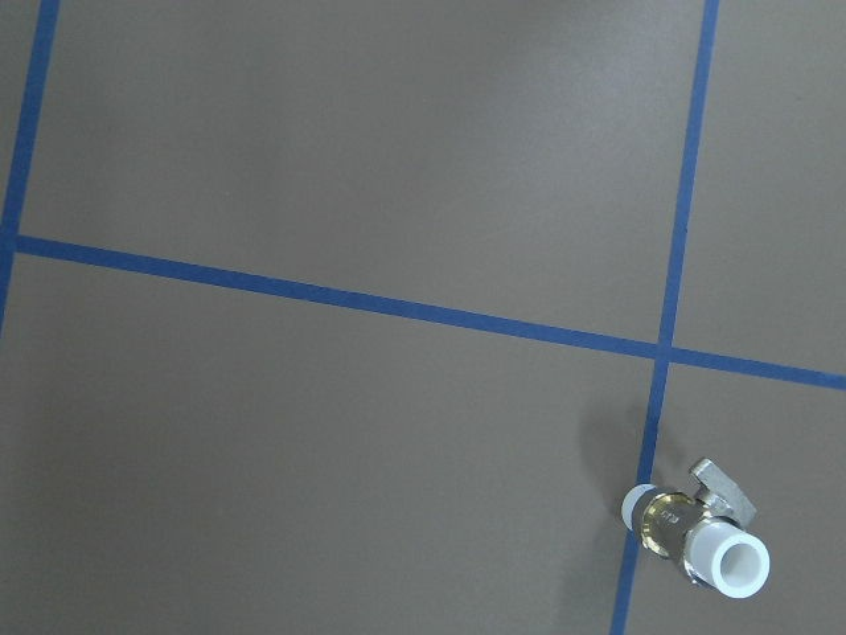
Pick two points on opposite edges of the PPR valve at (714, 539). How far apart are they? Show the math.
Actual span: about 7.4 cm
Endpoints: (664, 488), (762, 587)
Apparent span = sqrt((762 - 664)^2 + (587 - 488)^2) = 139 px
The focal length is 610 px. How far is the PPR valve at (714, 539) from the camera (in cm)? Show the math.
Depth = focal length * actual span / apparent span = 610 * 7.4 / 139 = 32.5 cm
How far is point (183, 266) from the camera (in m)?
0.359
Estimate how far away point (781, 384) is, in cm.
41.7
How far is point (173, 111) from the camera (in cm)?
35.7
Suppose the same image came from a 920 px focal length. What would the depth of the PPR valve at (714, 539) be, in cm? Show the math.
Depth = focal length * actual span / apparent span = 920 * 7.4 / 139 = 49.0 cm
